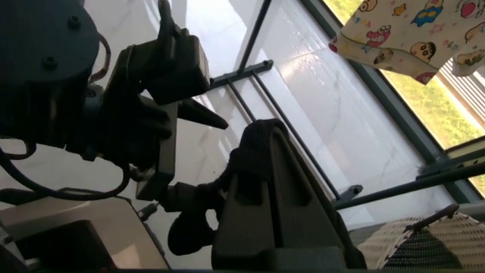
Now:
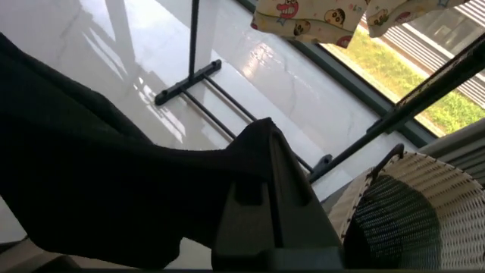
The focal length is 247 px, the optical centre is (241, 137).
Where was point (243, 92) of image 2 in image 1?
[287, 99]
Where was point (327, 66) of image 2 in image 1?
[380, 92]
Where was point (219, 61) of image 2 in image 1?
[271, 62]
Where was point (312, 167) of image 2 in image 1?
[339, 193]
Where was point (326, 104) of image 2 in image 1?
[369, 131]
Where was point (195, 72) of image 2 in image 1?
[246, 67]
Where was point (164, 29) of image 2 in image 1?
[224, 17]
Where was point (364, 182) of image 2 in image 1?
[403, 233]
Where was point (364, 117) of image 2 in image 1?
[405, 155]
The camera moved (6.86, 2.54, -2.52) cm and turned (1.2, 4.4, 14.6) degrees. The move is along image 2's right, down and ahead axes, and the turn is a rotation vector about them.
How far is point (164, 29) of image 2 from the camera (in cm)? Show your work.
In image 1: (224, 17)
Lens distortion: small
Corrected for the turn = (224, 17) rotated by (-1.2, -4.4, -14.6) degrees = (176, 32)
Parallax in x = 176 - 164 = 12 px
Pixels from centre = 176 - 241 = -65 px
Depth = (focal length * move right - pixels from centre * move ahead) / parallax = (247 * 6.86 - (-65) * (-2.52)) / 12 = (1694.42 - 163.8) / 12 = 1530.62 / 12 = 127.6 cm
